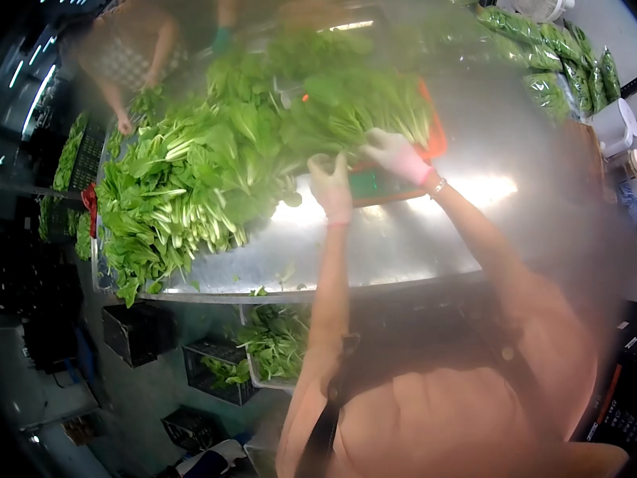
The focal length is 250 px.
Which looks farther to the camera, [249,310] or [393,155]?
[249,310]

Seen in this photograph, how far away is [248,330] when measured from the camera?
113.4 cm

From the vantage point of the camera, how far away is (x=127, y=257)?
635 mm

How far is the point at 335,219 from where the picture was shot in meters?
0.425

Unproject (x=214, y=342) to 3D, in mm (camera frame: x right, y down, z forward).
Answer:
(-768, 759, 1582)

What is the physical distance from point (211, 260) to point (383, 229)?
1.609ft

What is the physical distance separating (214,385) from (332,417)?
1.494 m

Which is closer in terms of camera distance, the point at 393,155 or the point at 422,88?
the point at 393,155

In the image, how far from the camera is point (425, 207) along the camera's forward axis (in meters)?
0.594

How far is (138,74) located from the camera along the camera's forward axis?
2.155 feet

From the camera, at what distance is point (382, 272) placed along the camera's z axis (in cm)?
55.5

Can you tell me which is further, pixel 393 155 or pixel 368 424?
pixel 393 155

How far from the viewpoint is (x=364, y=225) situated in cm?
57.6

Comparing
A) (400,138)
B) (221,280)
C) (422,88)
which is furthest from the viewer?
(221,280)

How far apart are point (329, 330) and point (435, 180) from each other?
1.018 feet

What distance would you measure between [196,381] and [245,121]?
155.6 cm

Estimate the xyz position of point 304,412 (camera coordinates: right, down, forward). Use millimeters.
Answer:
(-18, 198, 229)

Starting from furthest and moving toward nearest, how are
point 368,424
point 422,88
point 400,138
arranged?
1. point 422,88
2. point 400,138
3. point 368,424

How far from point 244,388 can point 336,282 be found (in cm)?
120.7

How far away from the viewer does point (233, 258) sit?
0.657 metres

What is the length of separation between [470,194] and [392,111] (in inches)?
11.37

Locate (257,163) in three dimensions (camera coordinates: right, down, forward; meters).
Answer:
(-0.157, -0.192, 0.596)

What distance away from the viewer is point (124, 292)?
0.692 m
